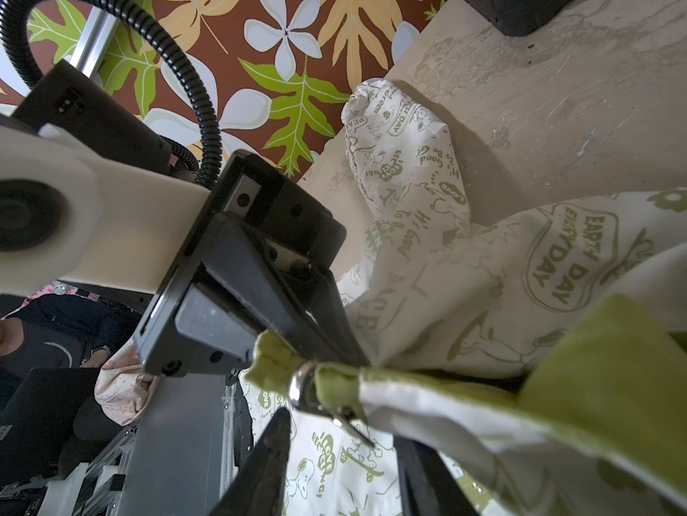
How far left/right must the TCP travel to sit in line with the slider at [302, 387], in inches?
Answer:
Left 0.4 inches.
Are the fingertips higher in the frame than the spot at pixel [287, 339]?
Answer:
No.
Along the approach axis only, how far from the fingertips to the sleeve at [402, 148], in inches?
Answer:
14.6 inches.
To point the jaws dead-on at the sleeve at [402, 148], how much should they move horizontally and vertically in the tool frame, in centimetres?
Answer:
Right 8.6 centimetres, up 3.3 centimetres.
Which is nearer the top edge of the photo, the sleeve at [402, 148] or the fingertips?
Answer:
The sleeve at [402, 148].
